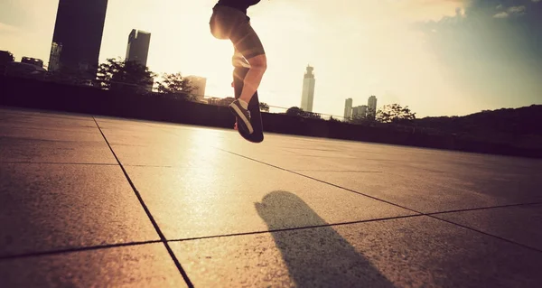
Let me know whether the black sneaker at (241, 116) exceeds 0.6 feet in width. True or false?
False.
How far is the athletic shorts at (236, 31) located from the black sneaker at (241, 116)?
Approximately 1.8 feet.
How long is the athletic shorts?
It's about 1.4 feet long.
